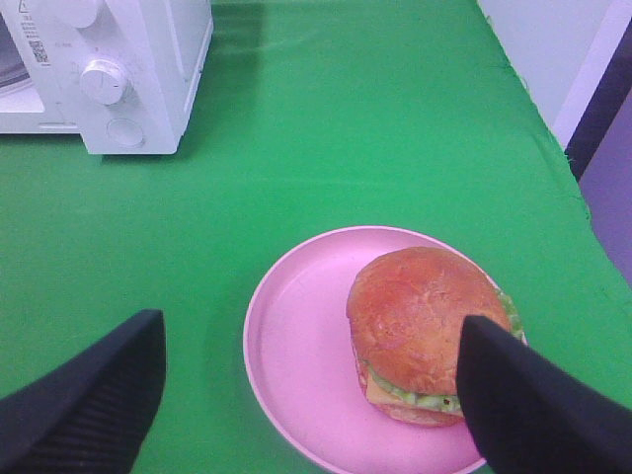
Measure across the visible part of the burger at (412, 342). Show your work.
Physical size ≈ 11.4 cm
Edges: (367, 400), (474, 265)
Apparent size = √((474 − 367)² + (400 − 265)²) = 172 px
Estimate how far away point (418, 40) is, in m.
0.714
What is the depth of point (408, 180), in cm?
51.6
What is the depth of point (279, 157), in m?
0.540
